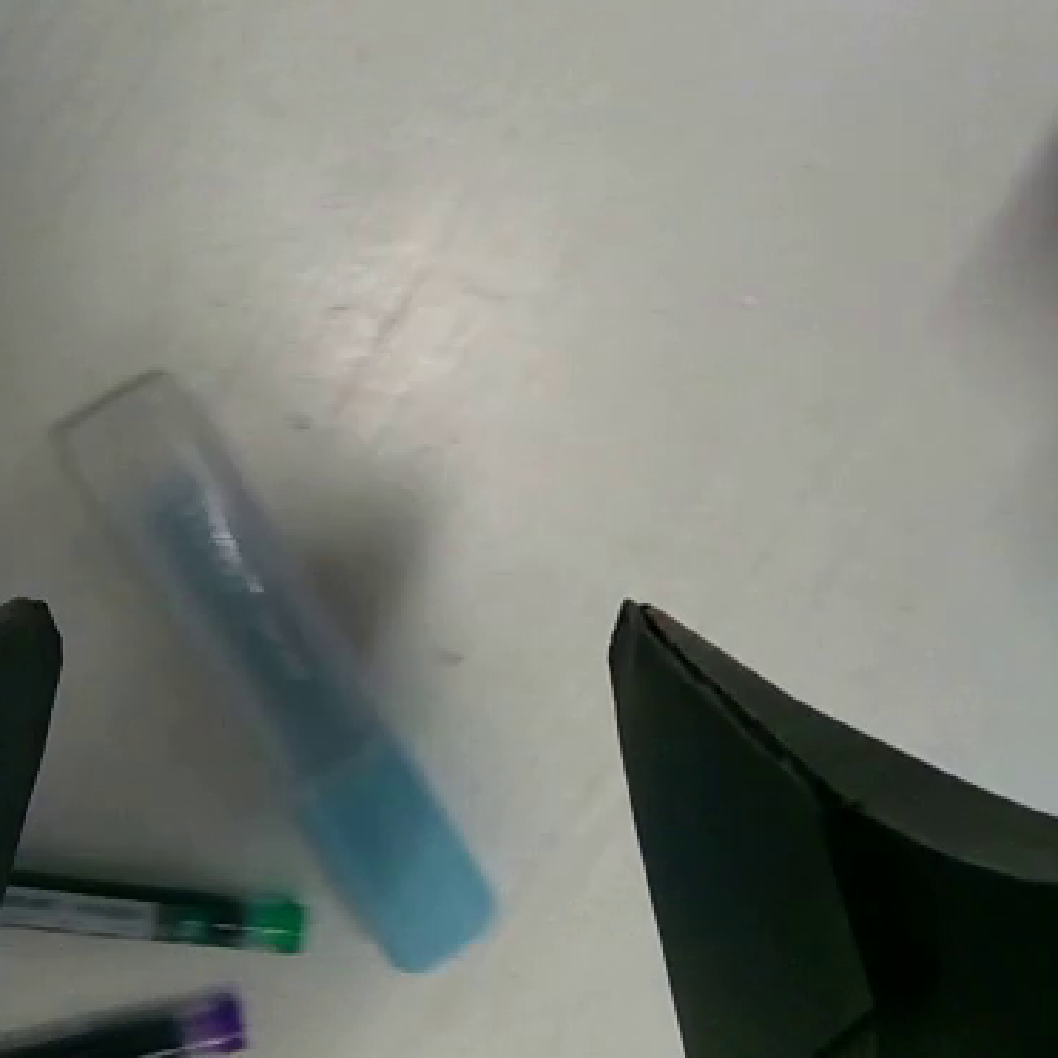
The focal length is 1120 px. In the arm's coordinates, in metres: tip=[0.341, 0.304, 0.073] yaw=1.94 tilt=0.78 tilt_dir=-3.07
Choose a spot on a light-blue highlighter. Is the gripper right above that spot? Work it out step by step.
Light-blue highlighter: at (146, 453)
Where the gripper would land: (259, 554)
Error right in the picture ≈ -0.020 m
Error up in the picture ≈ 0.018 m
Picture right, in the arm's axes = (cos(yaw), sin(yaw)) = (cos(1.94), sin(1.94)) = (-0.361, 0.933)
Picture up, in the arm's axes = (-sin(yaw), cos(yaw)) = (-0.933, -0.361)
Move = error right × picture right + error up × picture up = -0.020 × (-0.361, 0.933) + 0.018 × (-0.933, -0.361) = (-0.010, -0.025) m
New position = tip + move = (0.341, 0.304) + (-0.010, -0.025) = (0.331, 0.279) m
Distance to move = √((-0.010)² + (-0.025)²) = 0.027 m
Lined up (within 0.02 m)? 0.027 ≥ 0.02, so no
